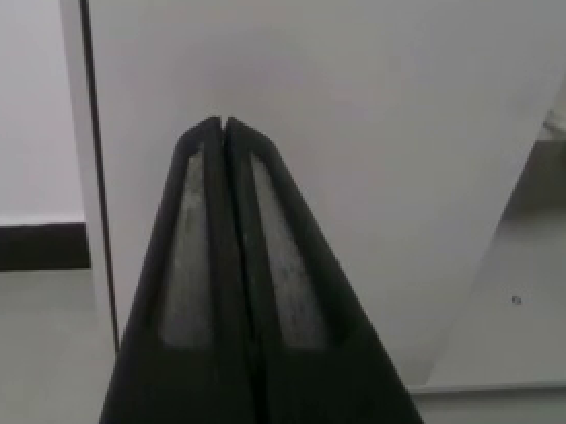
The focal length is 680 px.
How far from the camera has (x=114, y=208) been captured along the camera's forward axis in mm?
340

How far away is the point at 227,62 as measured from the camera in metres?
0.295

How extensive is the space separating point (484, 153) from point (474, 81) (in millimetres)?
50

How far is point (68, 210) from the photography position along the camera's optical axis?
67.6 cm

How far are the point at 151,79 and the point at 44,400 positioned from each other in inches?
17.49

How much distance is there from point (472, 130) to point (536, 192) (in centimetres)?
37.9

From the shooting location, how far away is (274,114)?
0.321 metres

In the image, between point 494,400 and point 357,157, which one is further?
point 494,400

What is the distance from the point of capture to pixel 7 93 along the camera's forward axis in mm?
570

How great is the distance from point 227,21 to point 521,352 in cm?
40.9

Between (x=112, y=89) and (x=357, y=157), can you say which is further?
(x=357, y=157)

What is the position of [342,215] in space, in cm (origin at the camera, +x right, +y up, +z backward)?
(3.1, -0.1, -38.2)

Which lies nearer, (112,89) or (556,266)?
(112,89)

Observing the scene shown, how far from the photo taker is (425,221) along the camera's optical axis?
15.79 inches

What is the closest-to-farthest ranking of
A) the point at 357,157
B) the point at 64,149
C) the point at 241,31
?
the point at 241,31 → the point at 357,157 → the point at 64,149

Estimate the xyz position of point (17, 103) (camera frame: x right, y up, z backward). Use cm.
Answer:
(-24.1, 9.8, -57.9)

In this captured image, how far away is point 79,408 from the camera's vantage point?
2.049ft

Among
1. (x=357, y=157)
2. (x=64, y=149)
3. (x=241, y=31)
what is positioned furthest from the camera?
(x=64, y=149)

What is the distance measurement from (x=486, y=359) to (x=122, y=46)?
1.354ft

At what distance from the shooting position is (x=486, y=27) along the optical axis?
1.031ft

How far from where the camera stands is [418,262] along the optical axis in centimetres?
42.7

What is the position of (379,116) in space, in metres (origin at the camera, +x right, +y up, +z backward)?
(0.045, 0.047, -0.338)

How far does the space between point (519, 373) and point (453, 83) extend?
0.313 metres
